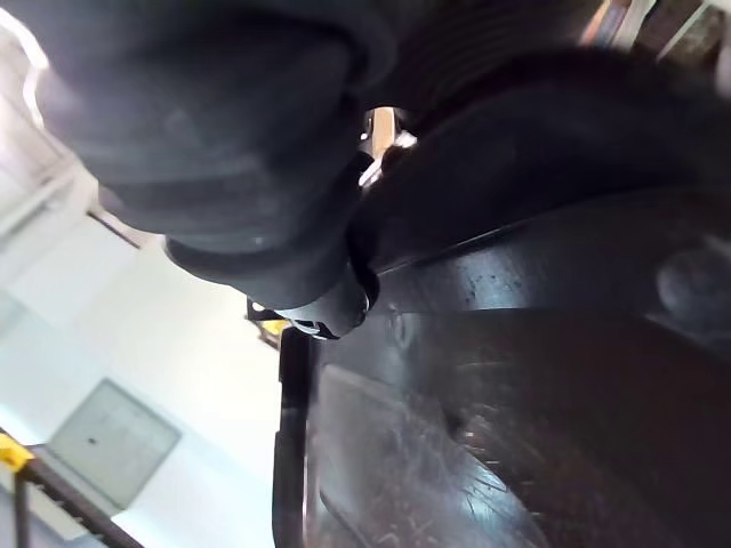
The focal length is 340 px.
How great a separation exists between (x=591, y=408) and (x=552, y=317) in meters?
0.020

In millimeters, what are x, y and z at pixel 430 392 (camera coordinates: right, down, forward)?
(21, 31, 101)

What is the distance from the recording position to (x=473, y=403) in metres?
0.091

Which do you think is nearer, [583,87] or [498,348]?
[583,87]

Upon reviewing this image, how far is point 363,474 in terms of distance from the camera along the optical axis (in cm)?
15.9

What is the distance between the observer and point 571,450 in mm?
65

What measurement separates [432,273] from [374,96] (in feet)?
0.170

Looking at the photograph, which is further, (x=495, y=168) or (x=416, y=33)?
(x=495, y=168)

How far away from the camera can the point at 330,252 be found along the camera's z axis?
0.240 feet

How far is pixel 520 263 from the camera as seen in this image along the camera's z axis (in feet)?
0.267

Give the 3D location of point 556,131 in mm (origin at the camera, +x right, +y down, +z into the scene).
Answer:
(38, -29, 66)

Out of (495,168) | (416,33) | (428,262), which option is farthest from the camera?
(428,262)

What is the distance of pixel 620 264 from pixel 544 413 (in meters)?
0.033

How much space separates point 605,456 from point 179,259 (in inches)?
3.47

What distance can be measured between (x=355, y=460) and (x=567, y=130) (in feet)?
0.503

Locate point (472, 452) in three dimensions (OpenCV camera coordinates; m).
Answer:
(0.028, 0.041, 0.085)

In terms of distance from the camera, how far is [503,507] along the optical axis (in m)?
0.078

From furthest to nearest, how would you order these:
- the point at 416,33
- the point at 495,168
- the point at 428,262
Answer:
the point at 428,262, the point at 495,168, the point at 416,33

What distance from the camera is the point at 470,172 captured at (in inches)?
3.05

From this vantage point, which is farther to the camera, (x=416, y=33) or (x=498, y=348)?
(x=498, y=348)

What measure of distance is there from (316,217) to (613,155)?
0.185 ft

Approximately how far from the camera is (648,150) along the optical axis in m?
0.062

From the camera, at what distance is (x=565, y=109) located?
6.3cm
